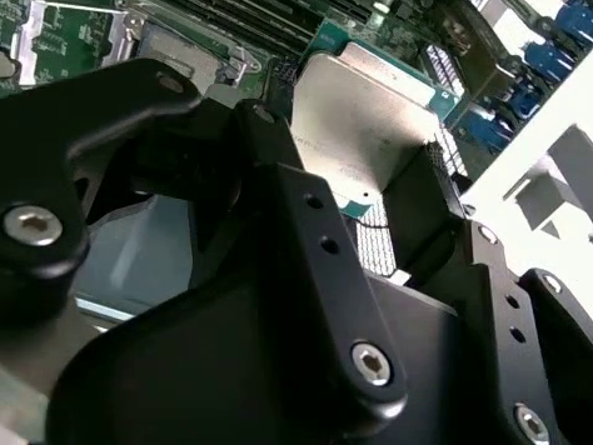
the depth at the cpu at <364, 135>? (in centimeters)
15.1 cm from the camera.
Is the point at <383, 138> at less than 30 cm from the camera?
yes
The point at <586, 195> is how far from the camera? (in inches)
13.7 in from the camera.
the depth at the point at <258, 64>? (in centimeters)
35.0 cm or so.
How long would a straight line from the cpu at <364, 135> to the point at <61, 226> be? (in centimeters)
That's roughly 10.3 cm.
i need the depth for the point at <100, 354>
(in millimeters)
Somewhere near 61 mm.
